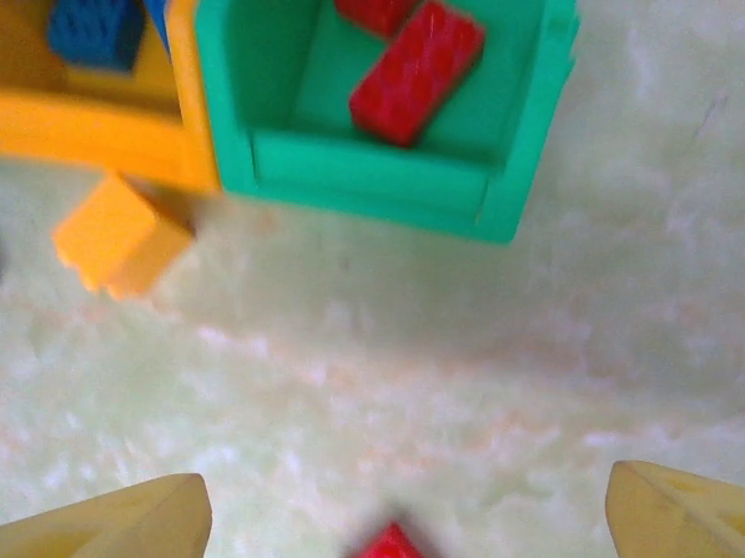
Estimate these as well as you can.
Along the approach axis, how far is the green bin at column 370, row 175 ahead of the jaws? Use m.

0.120 m

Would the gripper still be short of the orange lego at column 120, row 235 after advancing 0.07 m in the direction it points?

Yes

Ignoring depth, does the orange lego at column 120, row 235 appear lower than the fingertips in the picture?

No

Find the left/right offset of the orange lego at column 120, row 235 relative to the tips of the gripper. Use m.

Left: 0.117 m

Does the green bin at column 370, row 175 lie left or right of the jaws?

Left

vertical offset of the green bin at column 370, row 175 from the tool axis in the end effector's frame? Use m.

Up: 0.038 m

